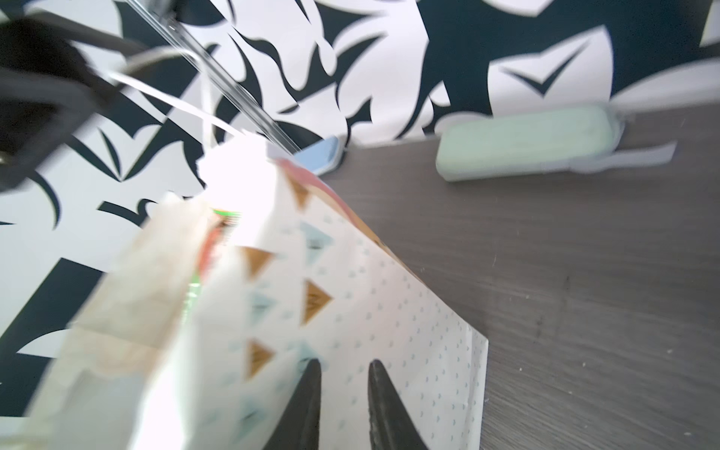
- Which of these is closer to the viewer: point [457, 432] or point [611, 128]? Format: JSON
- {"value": "point [457, 432]"}
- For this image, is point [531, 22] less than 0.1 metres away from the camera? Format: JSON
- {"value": false}
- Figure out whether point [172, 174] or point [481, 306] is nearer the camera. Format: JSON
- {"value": "point [481, 306]"}
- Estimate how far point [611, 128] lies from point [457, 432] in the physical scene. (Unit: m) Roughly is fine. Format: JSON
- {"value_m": 0.29}
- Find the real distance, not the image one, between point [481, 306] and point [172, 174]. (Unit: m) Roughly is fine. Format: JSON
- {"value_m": 0.66}
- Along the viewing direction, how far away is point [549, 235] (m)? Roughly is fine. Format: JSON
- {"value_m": 0.26}
